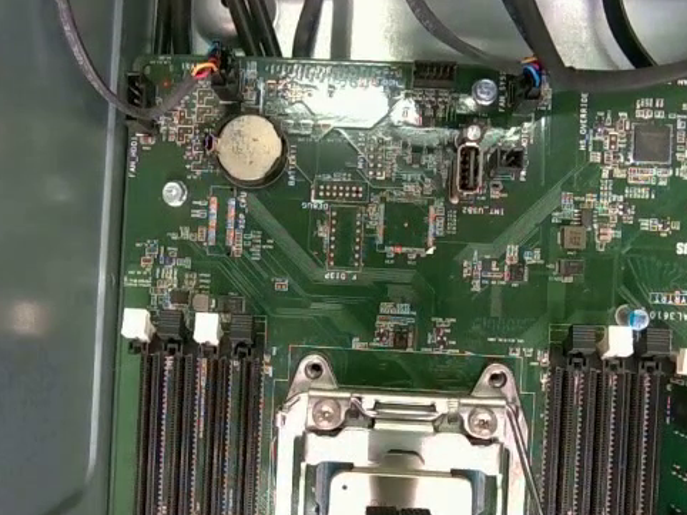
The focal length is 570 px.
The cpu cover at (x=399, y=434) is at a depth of 0.163 m.
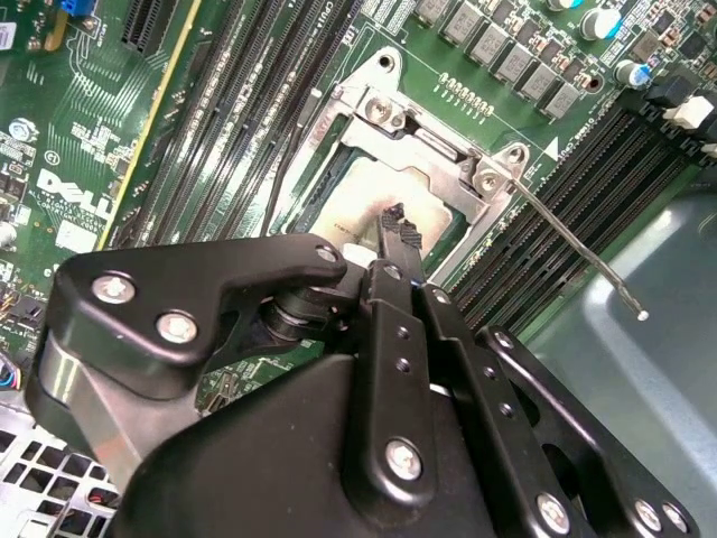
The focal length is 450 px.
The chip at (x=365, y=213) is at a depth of 0.160 m.
